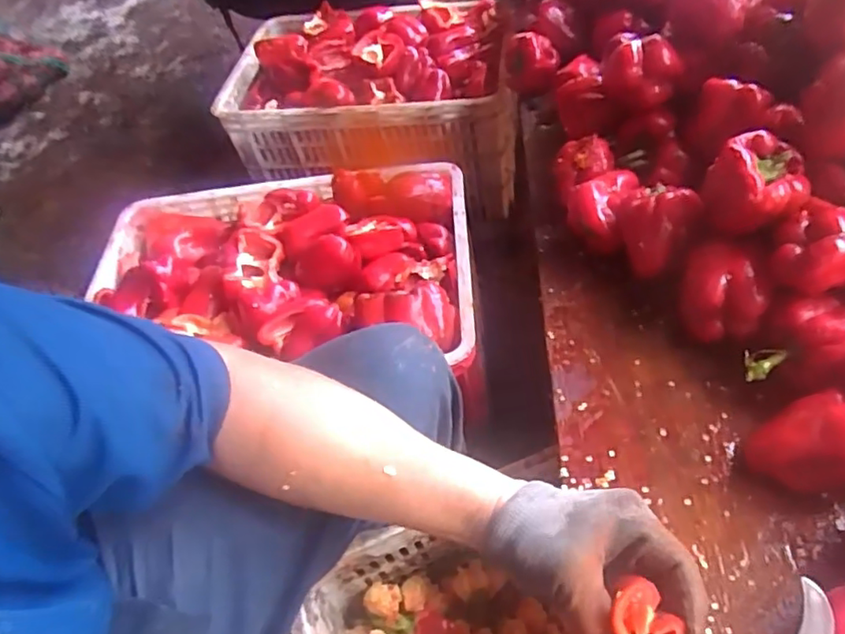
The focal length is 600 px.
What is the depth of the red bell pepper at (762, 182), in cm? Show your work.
Endpoints: (703, 205), (801, 157)
Physical size ≈ 9.9 cm
Size in the image = sqrt((801 - 703)^2 + (205 - 157)^2) = 109 px
Distance = focal length * physical size / size in the image = 600 * 9.9 / 109 = 54.5 cm
